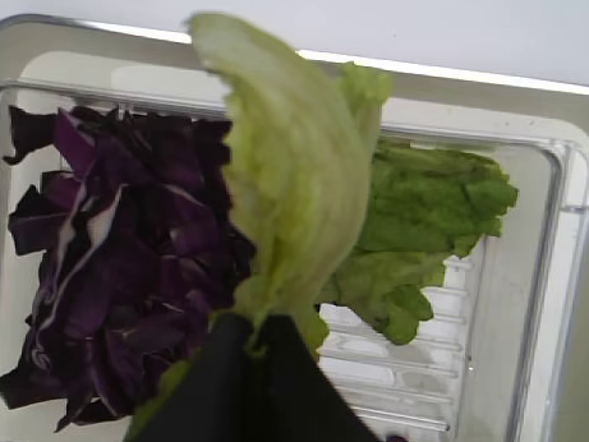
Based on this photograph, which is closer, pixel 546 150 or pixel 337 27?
pixel 546 150

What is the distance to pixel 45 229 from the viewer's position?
0.22m

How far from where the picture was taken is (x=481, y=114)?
0.24 m

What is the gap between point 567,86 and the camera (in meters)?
0.22

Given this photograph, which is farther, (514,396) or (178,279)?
(178,279)

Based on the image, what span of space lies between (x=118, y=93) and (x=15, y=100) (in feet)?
0.14

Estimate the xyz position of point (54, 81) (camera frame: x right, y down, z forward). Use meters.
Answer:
(-0.098, -0.057, 0.249)

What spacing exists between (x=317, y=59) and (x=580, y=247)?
0.344 feet

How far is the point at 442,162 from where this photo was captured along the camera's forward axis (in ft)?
0.73

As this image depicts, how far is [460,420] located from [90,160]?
0.582ft

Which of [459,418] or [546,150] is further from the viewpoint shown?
[459,418]

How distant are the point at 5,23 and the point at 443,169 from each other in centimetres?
16.8

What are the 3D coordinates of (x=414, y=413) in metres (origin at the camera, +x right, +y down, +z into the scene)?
(0.048, 0.077, 0.260)

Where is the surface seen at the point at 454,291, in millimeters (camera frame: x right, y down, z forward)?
(62, 28, 251)

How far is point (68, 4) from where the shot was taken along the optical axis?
24.3 cm

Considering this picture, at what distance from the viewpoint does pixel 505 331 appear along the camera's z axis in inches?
10.00

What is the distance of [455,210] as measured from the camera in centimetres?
22.4

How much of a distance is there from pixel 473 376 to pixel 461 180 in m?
0.09

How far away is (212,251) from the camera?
236 millimetres

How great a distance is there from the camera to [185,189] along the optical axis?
8.68 inches

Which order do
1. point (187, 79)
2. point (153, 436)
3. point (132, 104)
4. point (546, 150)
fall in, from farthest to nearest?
point (187, 79) > point (132, 104) > point (546, 150) > point (153, 436)

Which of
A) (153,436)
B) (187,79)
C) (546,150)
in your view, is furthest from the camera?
(187,79)

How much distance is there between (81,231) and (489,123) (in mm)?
157
